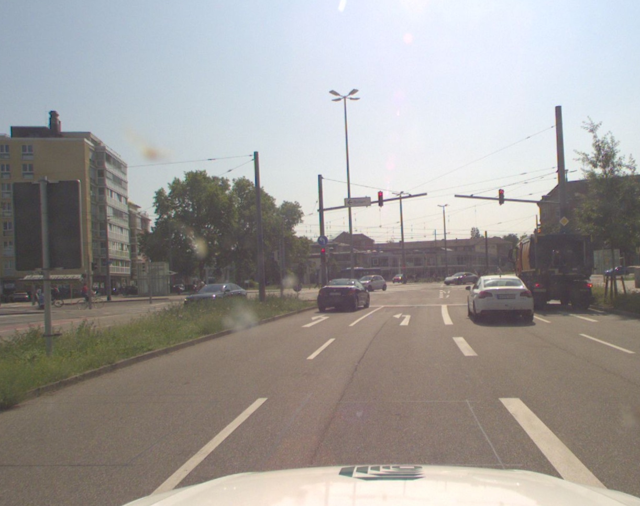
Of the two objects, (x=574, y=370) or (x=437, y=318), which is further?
(x=437, y=318)

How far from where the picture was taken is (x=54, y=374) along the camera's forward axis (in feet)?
24.4

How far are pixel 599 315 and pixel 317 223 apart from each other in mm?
16355

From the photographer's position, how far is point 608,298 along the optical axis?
21.0 m

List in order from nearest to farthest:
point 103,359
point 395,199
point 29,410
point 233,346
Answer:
1. point 29,410
2. point 103,359
3. point 233,346
4. point 395,199

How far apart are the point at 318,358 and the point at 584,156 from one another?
52.5 ft

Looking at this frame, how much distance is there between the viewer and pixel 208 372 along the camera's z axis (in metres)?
8.43

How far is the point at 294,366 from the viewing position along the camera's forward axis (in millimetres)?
8556

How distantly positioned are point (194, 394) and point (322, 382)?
175cm

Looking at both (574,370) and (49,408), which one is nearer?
(49,408)

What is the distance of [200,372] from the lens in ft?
27.5

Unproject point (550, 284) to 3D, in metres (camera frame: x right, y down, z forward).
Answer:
(9.28, 1.24, 19.36)

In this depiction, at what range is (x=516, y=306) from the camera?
14.5 metres

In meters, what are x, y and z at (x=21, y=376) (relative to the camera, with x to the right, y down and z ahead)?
(-3.64, 1.53, 6.68)

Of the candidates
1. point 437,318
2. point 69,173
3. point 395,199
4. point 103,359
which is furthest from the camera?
point 69,173

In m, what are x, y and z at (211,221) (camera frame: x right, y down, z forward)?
(-16.47, -4.70, 82.11)

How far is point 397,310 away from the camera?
21.5m

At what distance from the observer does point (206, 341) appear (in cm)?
1236

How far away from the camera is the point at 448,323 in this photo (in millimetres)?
15018

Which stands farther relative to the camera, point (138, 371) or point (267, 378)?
point (138, 371)

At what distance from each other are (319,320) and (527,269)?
31.7 ft

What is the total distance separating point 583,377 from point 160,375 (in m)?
6.45

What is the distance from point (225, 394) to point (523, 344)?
6.56 metres
